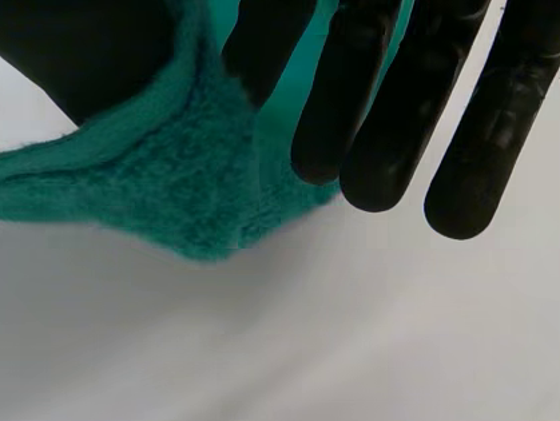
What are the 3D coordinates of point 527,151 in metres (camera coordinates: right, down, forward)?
(0.197, -0.047, 0.414)

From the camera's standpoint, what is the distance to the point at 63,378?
0.222 metres

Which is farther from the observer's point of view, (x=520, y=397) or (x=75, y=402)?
(x=520, y=397)

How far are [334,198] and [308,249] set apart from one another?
3.5 centimetres

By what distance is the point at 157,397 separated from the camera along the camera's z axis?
238mm

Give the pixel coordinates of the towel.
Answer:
[157, 174]

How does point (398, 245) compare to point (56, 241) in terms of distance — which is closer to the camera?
point (56, 241)

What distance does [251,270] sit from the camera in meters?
0.271

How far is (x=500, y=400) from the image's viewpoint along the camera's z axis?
1.127 feet

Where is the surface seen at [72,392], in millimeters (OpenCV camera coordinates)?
(-87, 77, 222)

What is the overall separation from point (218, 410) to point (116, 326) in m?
0.063

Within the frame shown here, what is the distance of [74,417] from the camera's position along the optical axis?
0.221 m

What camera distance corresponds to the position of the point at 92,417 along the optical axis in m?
0.224

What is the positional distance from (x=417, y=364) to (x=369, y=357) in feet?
0.122

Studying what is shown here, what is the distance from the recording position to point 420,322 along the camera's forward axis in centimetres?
32.2

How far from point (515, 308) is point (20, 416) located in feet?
1.034

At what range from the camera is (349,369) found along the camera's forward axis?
29.1 cm

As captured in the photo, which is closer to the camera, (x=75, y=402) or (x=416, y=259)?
(x=75, y=402)
